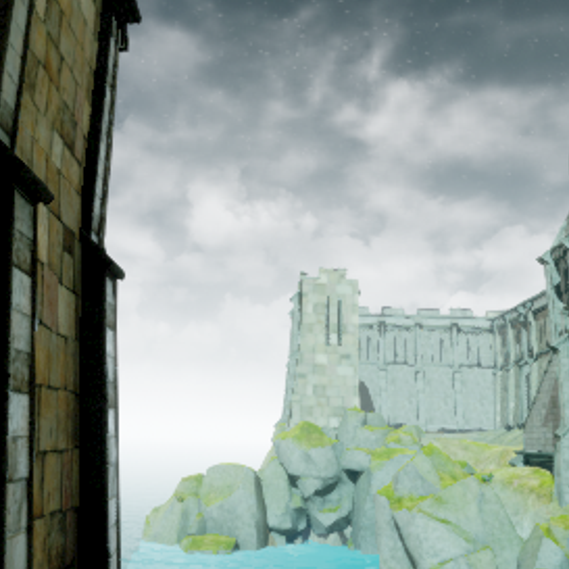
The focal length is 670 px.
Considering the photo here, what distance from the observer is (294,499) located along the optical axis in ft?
168

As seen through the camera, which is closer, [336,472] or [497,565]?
[497,565]

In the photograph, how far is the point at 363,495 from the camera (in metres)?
48.8

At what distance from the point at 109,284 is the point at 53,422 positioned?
2616 mm

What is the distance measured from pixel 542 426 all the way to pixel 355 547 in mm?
16875

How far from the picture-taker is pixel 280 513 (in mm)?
49966

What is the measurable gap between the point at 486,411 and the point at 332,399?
2103 centimetres

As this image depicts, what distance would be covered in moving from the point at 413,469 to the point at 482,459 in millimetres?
15401

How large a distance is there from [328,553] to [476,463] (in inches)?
476

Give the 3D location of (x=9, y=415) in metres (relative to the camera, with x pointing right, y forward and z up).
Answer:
(-2.52, 5.98, -1.19)

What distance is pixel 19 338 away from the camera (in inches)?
250

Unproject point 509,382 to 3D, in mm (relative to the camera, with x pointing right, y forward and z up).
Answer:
(20906, 64425, -9074)

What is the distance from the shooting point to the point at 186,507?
49.1 m

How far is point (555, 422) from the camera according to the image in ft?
126

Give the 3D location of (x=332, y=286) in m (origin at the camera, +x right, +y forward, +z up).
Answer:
(3.91, 57.40, -0.08)

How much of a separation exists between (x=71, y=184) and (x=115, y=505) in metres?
4.76

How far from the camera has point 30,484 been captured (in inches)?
250

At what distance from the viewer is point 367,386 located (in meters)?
68.4

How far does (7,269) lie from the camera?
6108 mm
